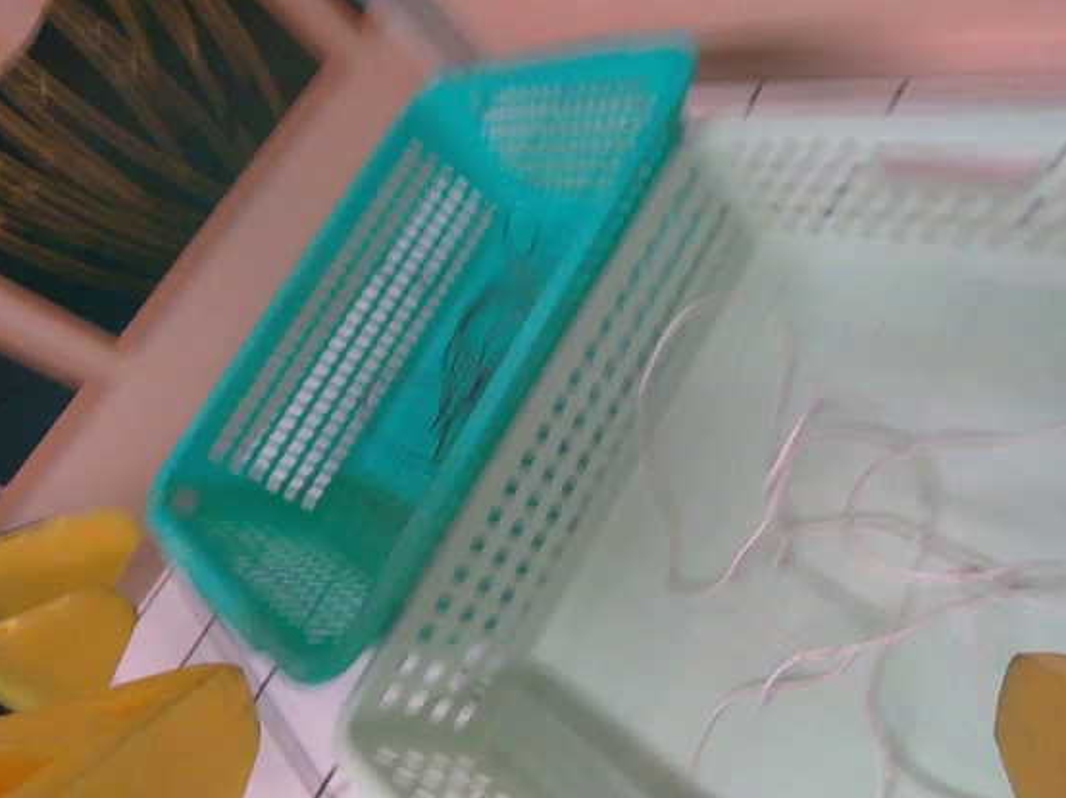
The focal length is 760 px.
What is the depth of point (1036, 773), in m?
0.086
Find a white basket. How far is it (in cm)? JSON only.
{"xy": [989, 274], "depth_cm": 33.6}
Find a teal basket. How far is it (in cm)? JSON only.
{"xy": [314, 485], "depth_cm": 52.4}
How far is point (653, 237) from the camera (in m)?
0.370
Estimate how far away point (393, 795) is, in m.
0.286
